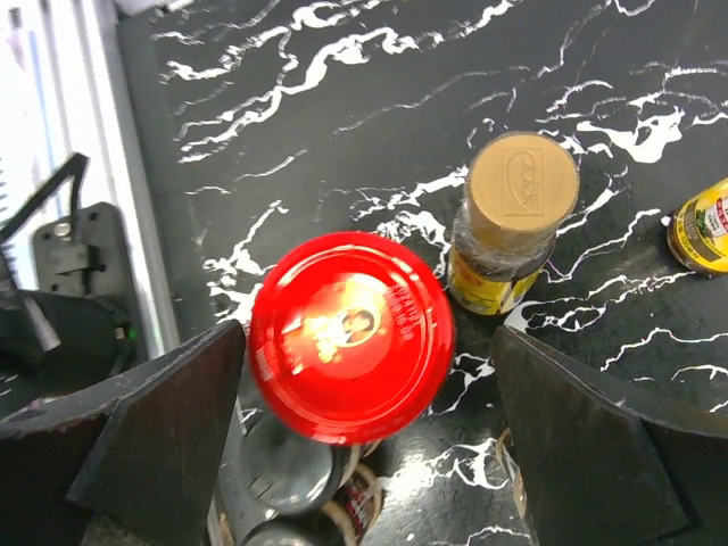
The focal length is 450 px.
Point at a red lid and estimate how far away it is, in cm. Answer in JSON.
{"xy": [353, 330], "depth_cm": 13.5}
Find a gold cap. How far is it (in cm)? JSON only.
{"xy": [521, 188], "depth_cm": 11.7}
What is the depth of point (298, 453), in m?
0.16
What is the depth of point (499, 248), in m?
0.13
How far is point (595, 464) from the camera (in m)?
0.08
